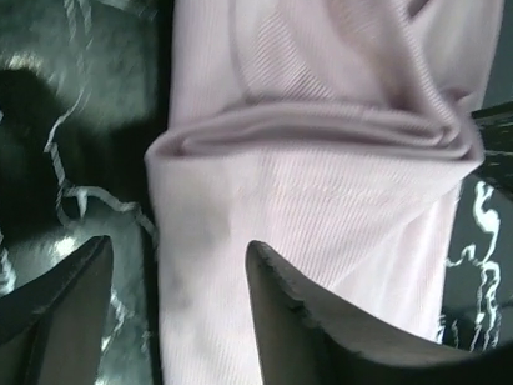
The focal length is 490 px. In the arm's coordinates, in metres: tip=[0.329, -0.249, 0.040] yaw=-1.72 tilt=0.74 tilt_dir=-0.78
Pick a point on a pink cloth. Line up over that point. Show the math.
Pink cloth: at (337, 16)
Where the gripper would land: (150, 231)
Gap right in the picture ≈ 0.068 m
Gap up in the picture ≈ 0.071 m
Picture right, in the arm's axes = (cos(yaw), sin(yaw)) = (cos(-1.72), sin(-1.72)) = (-0.149, -0.989)
Picture up, in the arm's axes = (-sin(yaw), cos(yaw)) = (0.989, -0.149)
Move = gap right * picture right + gap up * picture up = 0.068 * (-0.149, -0.989) + 0.071 * (0.989, -0.149) = (0.060, -0.078) m
New position = tip + move = (0.329, -0.249) + (0.060, -0.078) = (0.389, -0.327) m
Length of the move = sqrt(0.060^2 + (-0.078)^2) = 0.098 m
Lined up before moving (within 0.02 m)? 0.098 >= 0.02, so no
